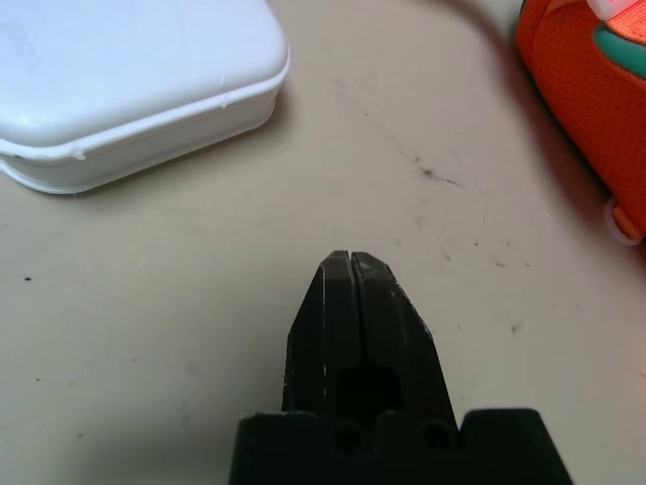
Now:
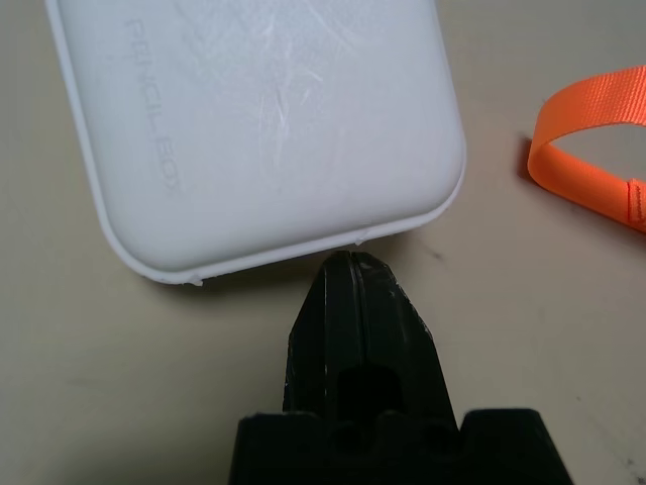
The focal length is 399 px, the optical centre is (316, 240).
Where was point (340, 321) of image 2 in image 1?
on the gripper
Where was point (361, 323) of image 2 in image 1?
on the gripper
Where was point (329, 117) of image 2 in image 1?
out of view
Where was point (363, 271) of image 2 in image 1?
on the gripper
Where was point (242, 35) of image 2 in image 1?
out of view
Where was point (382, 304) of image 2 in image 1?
on the gripper
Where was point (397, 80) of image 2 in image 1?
out of view
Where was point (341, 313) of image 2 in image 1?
on the gripper
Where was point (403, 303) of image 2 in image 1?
on the gripper
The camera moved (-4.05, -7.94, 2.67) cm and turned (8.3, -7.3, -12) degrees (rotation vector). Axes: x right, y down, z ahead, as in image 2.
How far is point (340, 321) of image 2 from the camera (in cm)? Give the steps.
Same point in image 1: it moves with the camera, so can't triangulate
Depth ~ 8.9 cm
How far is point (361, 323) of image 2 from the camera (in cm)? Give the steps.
Same point in image 1: it moves with the camera, so can't triangulate
Depth ~ 8.9 cm
